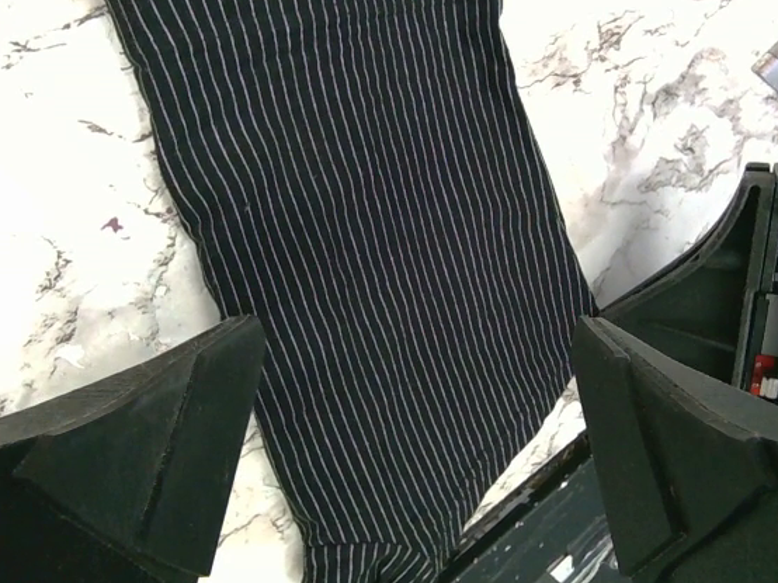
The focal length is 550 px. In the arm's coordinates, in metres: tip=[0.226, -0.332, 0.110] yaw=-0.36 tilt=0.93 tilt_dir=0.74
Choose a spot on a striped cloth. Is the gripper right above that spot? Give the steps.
Striped cloth: pixel (354, 170)
Where the gripper would land: (310, 292)
Offset right in the image ≈ 0.019 m
Offset up in the image ≈ 0.051 m
Image right, in the arm's axes = (cos(yaw), sin(yaw)) = (cos(-0.36), sin(-0.36)) = (0.936, -0.352)
Image up, in the arm's axes = (-sin(yaw), cos(yaw)) = (0.352, 0.936)
Move = offset right * image right + offset up * image up = 0.019 * (0.936, -0.352) + 0.051 * (0.352, 0.936) = (0.036, 0.041) m
Goal = tip + move = (0.226, -0.332) + (0.036, 0.041) = (0.262, -0.291) m
Length of the move = sqrt(0.036^2 + 0.041^2) = 0.055 m
Lined up (within 0.02 m)? 0.055 >= 0.02, so no
